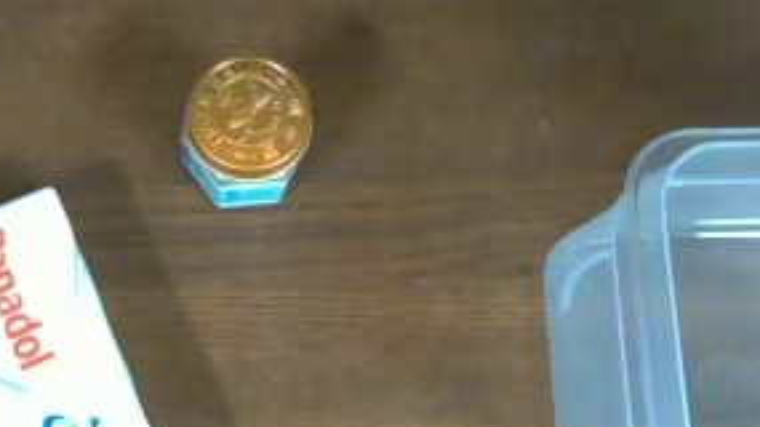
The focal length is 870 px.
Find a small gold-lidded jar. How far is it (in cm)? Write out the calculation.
Pixel: (249, 105)
Edge pixels: (182, 133), (310, 133)
Apparent size = 310 - 182 = 128 px
Actual size ≈ 4.0 cm
Distance from the camera = focal length · actual size / apparent size = 870 · 4.0 / 128 = 27.2 cm
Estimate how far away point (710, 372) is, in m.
0.321
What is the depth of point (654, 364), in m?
0.219
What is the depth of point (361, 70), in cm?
33.4
